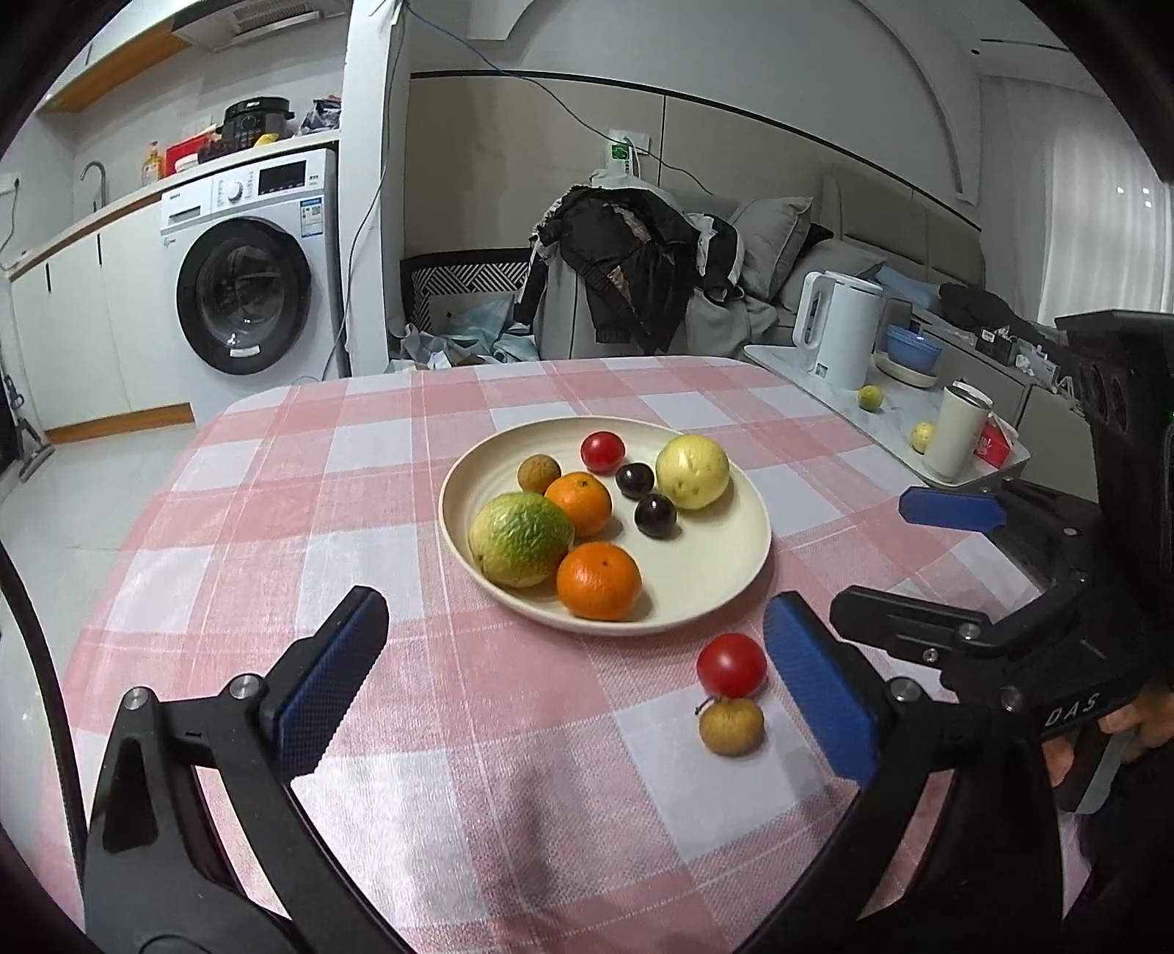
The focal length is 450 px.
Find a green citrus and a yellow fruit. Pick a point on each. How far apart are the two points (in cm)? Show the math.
Green citrus: pixel (519, 538), depth: about 20.2 cm
Yellow fruit: pixel (692, 470), depth: about 26.5 cm
Difference in the image plane: about 10.0 cm
Depth difference = 26.5 - 20.2 = 6.3 cm
Straight-line distance = sqrt(difference in the image plane^2 + depth difference^2) = sqrt(10.0^2 + 6.3^2) = 11.8 cm
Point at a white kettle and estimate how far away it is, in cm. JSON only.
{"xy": [837, 331], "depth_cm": 74.5}
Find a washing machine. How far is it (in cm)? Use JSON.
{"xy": [243, 294], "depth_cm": 109.5}
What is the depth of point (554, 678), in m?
0.186
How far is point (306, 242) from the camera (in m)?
0.961
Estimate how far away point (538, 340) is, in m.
1.549
